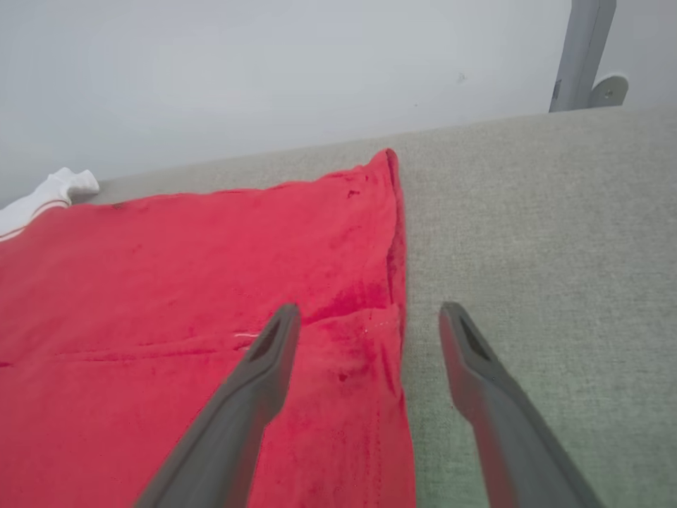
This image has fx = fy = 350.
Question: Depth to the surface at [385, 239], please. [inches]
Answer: Its depth is about 8 in.

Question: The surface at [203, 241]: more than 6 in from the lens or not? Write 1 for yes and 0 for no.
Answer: 1

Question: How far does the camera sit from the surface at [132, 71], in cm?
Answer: The camera is 43 cm from the surface at [132, 71].

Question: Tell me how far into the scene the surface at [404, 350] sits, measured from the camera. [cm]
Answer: About 17 cm.

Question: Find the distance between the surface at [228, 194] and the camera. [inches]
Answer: Estimated at 11 in.

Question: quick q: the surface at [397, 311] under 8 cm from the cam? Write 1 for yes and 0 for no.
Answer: 0

